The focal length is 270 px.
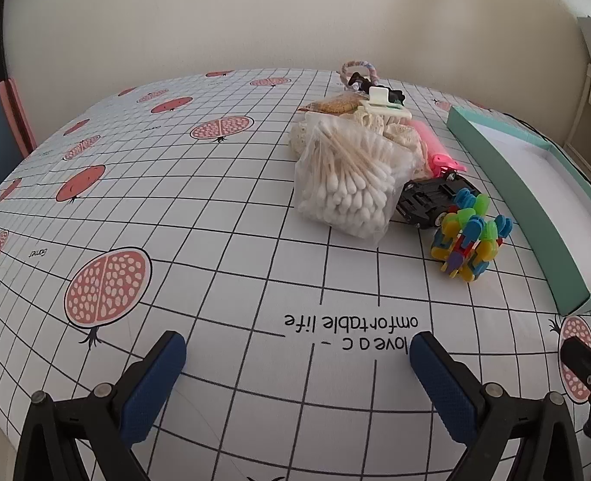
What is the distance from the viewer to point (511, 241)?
0.503 ft

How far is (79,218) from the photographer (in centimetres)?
17.6

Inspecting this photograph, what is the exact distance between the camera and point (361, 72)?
32.9 cm

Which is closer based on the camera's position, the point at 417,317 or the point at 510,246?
the point at 417,317

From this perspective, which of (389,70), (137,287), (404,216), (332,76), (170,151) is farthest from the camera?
(389,70)

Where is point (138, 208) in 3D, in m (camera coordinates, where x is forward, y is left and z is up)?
(0.178, 0.121, 0.026)

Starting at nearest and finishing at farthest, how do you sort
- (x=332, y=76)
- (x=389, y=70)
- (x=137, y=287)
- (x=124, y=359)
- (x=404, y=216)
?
1. (x=124, y=359)
2. (x=137, y=287)
3. (x=404, y=216)
4. (x=332, y=76)
5. (x=389, y=70)

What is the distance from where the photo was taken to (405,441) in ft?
0.256

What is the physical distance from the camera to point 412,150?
17.9cm

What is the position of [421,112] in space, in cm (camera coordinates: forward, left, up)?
(31.9, -18.1, 18.7)

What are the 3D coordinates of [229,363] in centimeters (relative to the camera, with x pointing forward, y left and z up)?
(10.4, 2.9, -5.4)

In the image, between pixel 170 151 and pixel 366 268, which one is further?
pixel 170 151

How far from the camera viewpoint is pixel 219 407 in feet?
0.297

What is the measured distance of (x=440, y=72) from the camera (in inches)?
17.33

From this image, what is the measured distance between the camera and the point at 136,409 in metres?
0.057

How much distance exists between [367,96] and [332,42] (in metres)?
0.316

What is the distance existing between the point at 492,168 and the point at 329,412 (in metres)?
0.257

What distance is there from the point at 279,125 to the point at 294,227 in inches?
6.14

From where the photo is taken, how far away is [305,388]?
3.82 inches

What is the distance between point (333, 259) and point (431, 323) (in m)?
0.063

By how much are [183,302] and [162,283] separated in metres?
0.020

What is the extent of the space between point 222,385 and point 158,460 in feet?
0.157

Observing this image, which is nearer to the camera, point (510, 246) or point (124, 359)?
point (124, 359)
